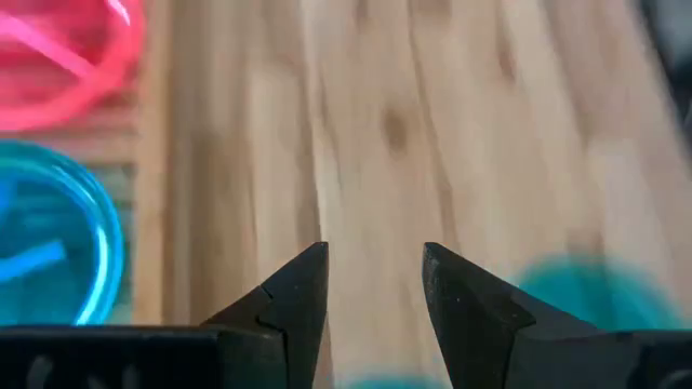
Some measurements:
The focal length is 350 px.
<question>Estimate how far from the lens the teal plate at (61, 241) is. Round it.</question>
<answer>9 in.</answer>
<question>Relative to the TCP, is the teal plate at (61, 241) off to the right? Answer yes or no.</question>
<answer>No.</answer>
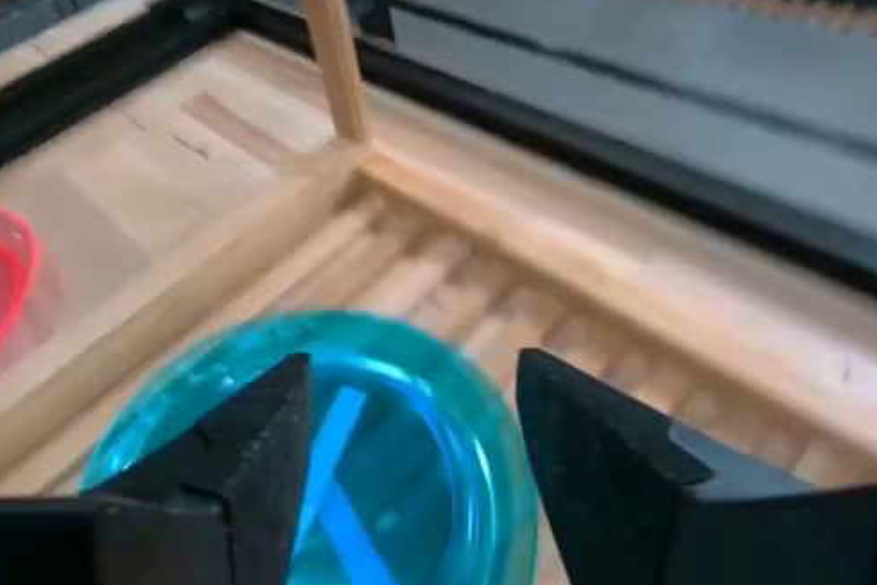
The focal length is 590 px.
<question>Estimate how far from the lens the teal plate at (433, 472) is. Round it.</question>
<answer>8 in.</answer>
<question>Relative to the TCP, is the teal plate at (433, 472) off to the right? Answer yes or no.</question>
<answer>Yes.</answer>
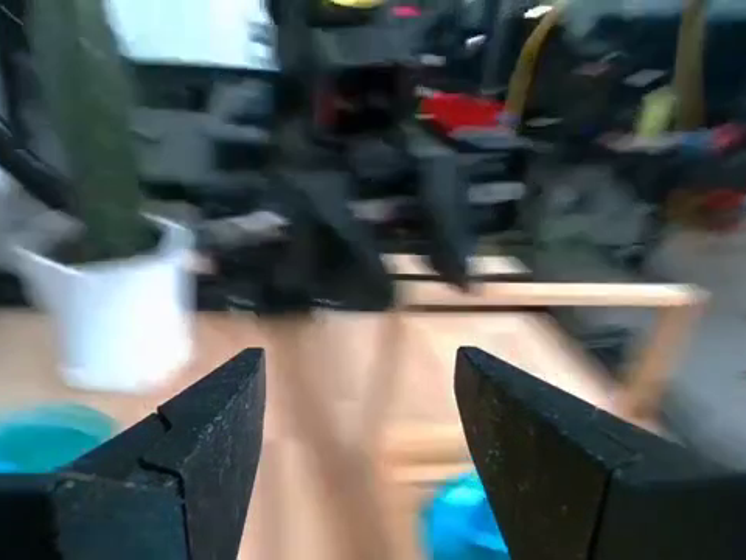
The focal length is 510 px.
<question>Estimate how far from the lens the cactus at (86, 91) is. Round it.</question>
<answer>15 in.</answer>
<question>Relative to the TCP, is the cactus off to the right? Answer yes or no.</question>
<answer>No.</answer>
